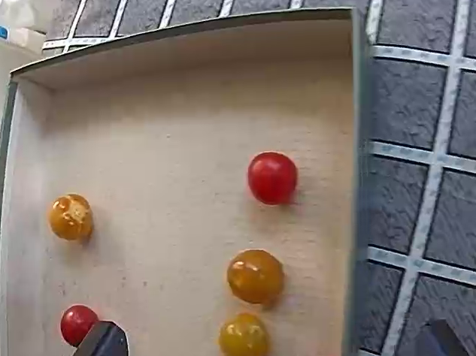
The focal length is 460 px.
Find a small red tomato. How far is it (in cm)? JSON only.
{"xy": [270, 172], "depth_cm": 18.7}
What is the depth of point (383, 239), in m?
0.19
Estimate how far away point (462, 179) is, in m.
0.17
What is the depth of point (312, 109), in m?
0.20
